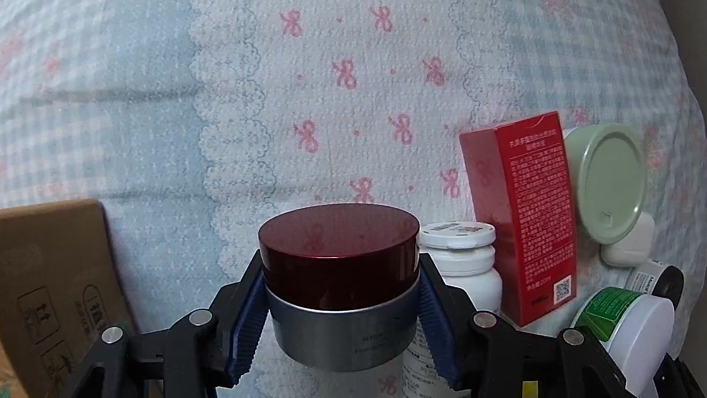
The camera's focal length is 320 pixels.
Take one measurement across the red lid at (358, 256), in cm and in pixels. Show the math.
Physical size ≈ 4.9 cm
Edges: (262, 256), (417, 256)
Apparent size = 417 - 262 = 155 px
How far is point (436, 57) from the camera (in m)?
0.156
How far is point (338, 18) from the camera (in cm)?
15.1
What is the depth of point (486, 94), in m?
0.158
